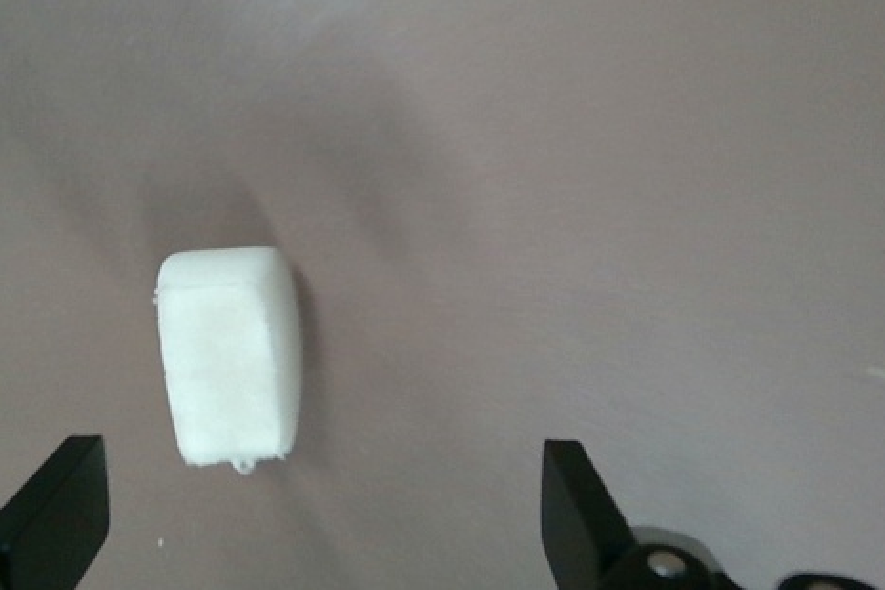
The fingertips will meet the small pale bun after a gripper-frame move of 26 millimetres to the left, 20 millimetres up and 33 millimetres forward.
